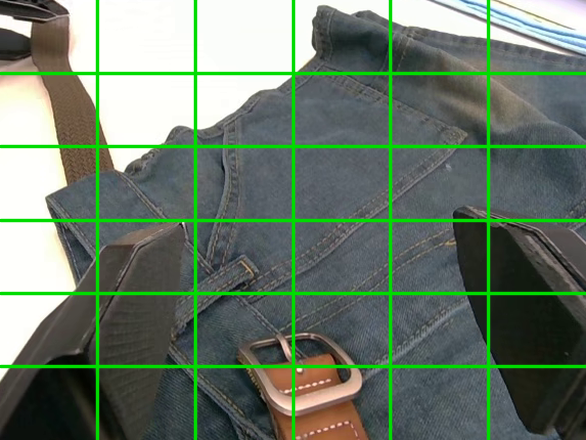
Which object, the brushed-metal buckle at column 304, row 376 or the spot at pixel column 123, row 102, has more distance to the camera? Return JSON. {"answer": "spot at pixel column 123, row 102"}
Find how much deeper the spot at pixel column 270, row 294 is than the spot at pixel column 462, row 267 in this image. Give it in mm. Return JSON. {"answer_mm": 103}
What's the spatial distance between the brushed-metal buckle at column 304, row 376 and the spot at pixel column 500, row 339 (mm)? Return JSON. {"answer_mm": 100}
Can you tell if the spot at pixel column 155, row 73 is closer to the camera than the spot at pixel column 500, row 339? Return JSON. {"answer": false}
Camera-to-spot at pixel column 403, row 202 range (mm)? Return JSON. {"answer_mm": 244}
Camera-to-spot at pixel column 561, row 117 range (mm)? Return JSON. {"answer_mm": 297}
